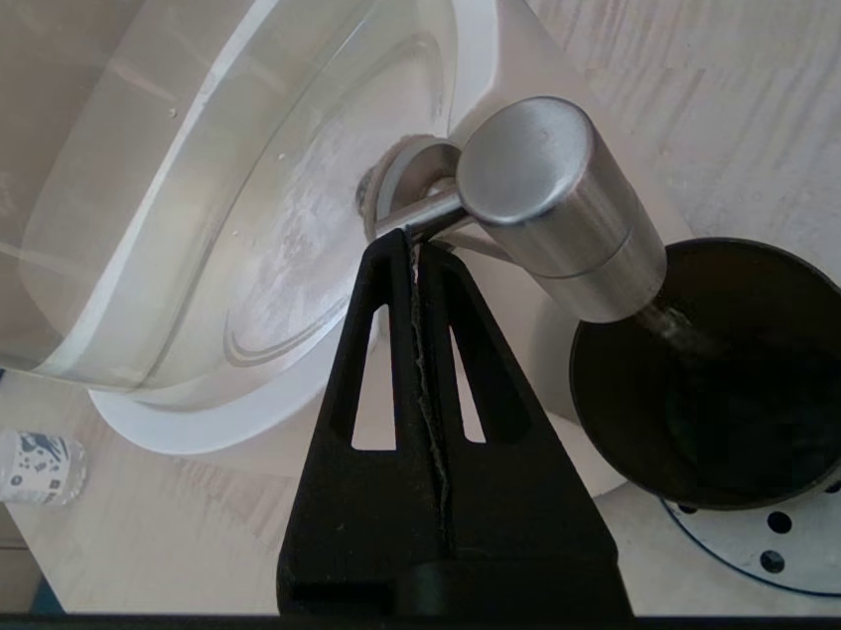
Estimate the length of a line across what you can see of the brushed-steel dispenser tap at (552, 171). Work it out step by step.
Physical span ≈ 2.7 cm
Endpoints: (515, 263), (579, 108)
Span in the image = √((579 - 515)² + (263 - 108)²) = 168 px
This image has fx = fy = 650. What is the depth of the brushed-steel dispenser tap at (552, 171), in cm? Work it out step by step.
Depth = focal length · physical span / span in the image = 650 · 2.7 / 168 = 10.4 cm
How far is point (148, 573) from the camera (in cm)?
54.6
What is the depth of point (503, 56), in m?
0.169
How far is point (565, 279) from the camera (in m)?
0.115
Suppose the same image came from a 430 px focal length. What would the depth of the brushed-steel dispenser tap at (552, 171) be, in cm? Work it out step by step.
Depth = focal length · physical span / span in the image = 430 · 2.7 / 168 = 6.9 cm
